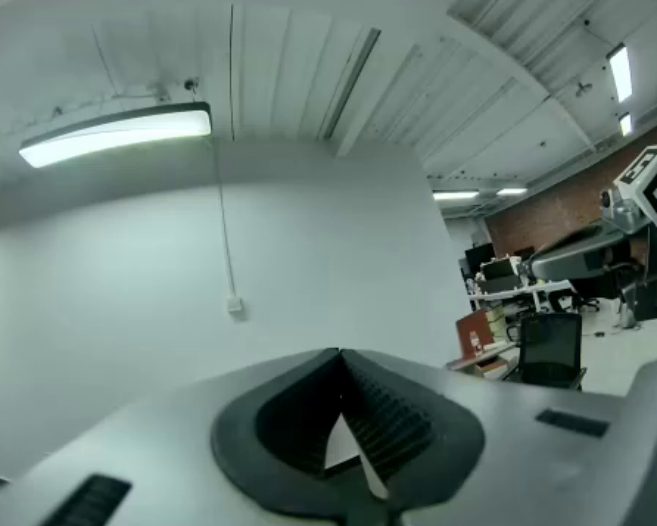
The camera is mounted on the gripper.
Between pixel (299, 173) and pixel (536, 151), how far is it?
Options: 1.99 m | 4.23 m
4.23 m

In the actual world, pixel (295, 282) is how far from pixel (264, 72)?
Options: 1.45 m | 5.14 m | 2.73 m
1.45 m

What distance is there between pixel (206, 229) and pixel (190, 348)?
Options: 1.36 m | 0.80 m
0.80 m

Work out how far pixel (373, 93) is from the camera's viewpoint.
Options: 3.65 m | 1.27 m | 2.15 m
1.27 m

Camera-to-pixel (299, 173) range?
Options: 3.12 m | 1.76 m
1.76 m

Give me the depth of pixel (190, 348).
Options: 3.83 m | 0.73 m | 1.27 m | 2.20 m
1.27 m

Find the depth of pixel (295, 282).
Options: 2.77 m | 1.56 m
1.56 m

